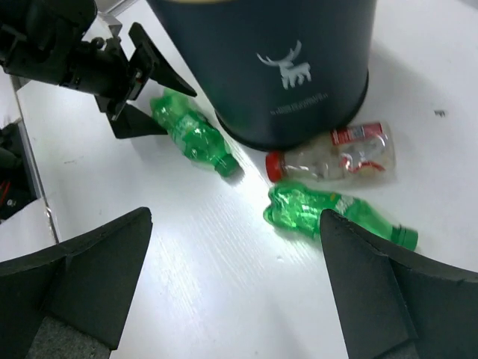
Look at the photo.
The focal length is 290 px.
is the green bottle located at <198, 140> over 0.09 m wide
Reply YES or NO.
NO.
